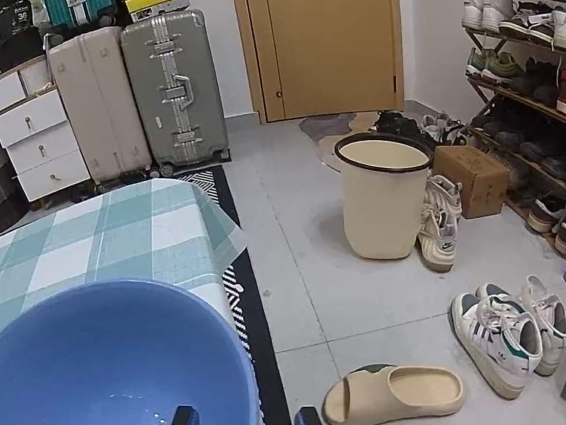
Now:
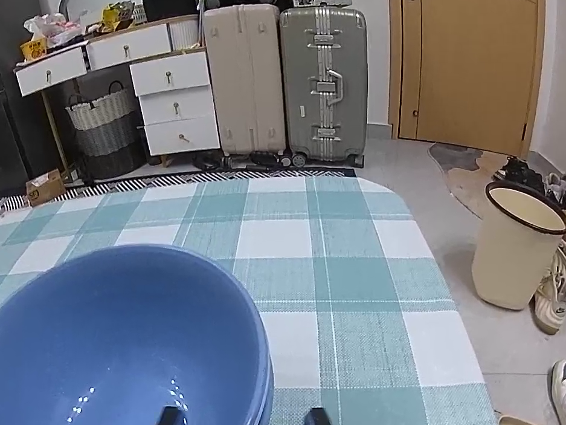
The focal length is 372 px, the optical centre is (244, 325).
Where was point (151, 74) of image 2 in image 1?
[12, 123]
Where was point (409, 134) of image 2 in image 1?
[277, 116]
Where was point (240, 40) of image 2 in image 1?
[86, 69]
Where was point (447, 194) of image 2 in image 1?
[318, 164]
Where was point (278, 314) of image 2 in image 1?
hidden
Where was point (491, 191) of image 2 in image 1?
[341, 149]
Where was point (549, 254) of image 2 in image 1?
[420, 192]
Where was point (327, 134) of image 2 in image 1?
[187, 138]
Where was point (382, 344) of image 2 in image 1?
hidden
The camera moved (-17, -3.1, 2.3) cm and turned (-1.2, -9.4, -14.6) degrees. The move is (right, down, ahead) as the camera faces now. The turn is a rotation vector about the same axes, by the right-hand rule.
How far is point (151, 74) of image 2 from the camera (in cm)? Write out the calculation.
Same point in image 1: (12, 123)
Lens distortion: too large to triangulate
Depth by eye: about 150.6 cm
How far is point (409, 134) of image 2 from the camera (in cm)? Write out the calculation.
Same point in image 1: (277, 116)
Lens distortion: too large to triangulate
Depth by eye: about 205.9 cm
